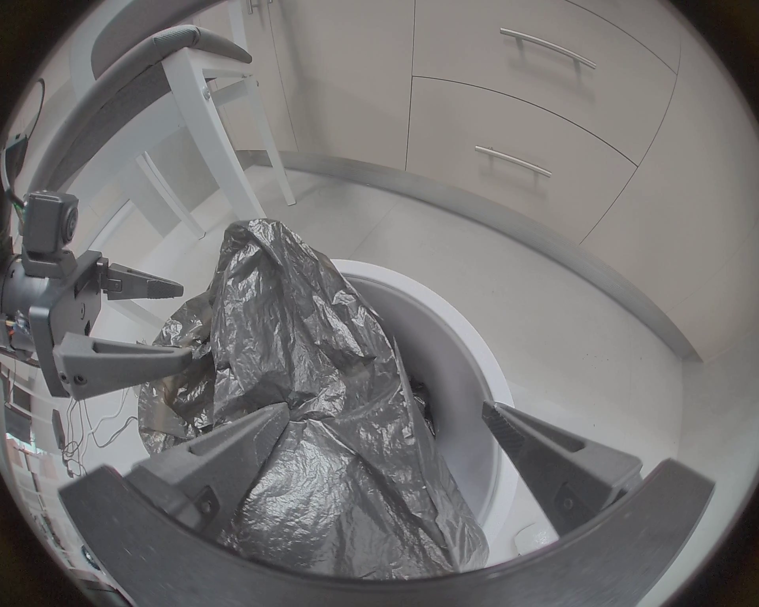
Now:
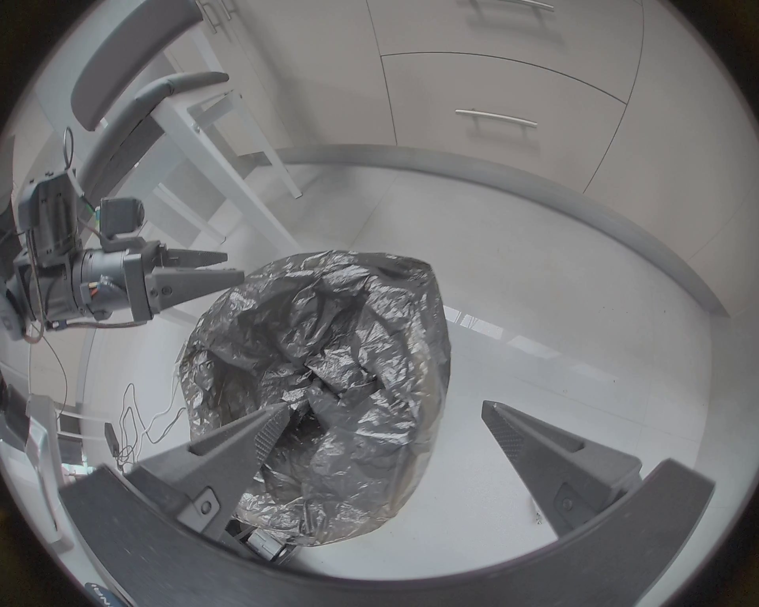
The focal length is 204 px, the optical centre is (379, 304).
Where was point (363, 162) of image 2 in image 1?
[365, 181]
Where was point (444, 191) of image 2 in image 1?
[444, 224]
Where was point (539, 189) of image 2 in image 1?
[535, 235]
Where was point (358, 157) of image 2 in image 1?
[361, 175]
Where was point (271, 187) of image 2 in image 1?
[264, 190]
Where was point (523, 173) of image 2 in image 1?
[523, 218]
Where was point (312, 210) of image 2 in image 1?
[305, 221]
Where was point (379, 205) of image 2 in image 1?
[377, 228]
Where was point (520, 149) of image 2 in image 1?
[528, 196]
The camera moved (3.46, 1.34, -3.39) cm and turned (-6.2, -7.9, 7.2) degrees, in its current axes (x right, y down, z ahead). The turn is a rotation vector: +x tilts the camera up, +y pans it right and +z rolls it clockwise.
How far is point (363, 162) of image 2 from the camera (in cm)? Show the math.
In image 1: (365, 181)
Lens distortion: too large to triangulate
Depth by eye ≈ 60.6 cm
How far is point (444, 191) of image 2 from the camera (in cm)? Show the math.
In image 1: (444, 224)
Lens distortion: too large to triangulate
Depth by eye ≈ 49.6 cm
